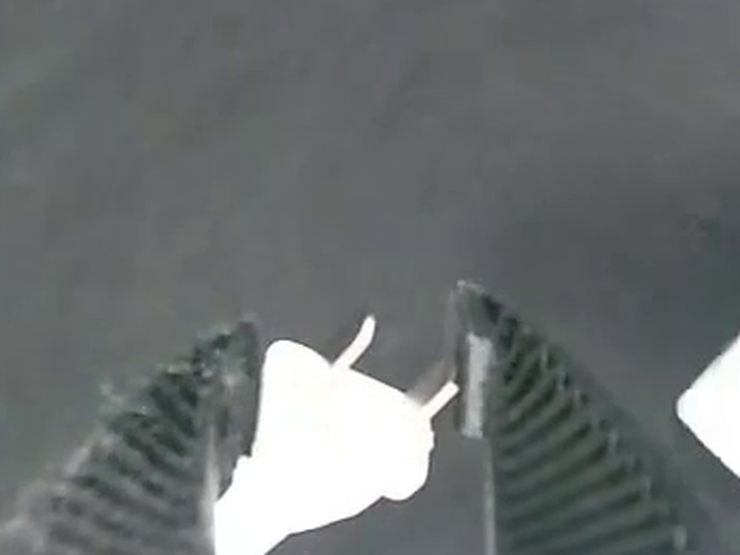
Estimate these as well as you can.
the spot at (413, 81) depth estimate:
18.2 centimeters
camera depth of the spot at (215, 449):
10.3 centimeters
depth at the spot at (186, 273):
18.9 centimeters
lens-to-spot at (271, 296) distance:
19.2 centimeters
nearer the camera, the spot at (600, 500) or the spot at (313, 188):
the spot at (600, 500)
